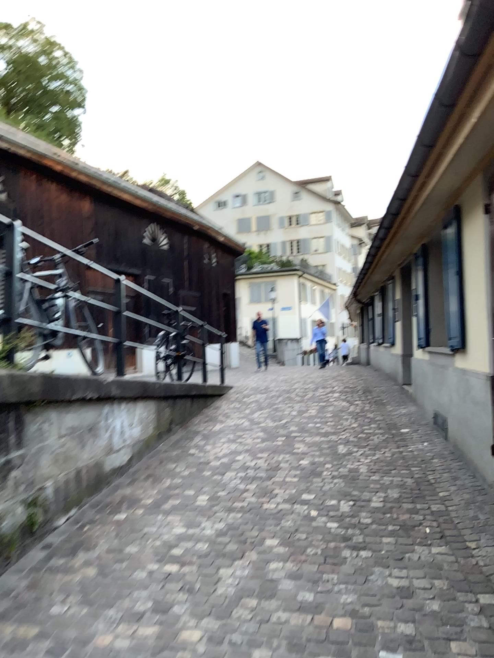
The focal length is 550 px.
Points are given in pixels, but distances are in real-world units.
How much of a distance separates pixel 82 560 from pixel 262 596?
109 cm

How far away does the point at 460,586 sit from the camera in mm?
2775

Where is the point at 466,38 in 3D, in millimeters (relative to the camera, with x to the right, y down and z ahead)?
(1059, -1366, 2641)

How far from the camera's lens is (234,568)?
9.90ft

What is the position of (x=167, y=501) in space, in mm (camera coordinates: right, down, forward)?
(-586, 1338, 4086)

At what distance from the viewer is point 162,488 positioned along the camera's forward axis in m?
4.39

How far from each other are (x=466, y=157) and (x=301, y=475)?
9.11ft

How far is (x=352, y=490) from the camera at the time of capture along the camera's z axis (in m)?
4.18

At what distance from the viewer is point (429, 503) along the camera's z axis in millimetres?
3863

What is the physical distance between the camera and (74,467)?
400 cm

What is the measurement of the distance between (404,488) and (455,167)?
2.44 meters

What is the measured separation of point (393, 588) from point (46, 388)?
238 centimetres

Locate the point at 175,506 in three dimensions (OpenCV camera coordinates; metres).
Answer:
(-0.51, 1.34, 3.97)

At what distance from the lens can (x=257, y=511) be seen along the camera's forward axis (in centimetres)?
382

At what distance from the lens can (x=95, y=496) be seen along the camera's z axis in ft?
14.0

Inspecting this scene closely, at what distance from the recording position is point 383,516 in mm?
3664
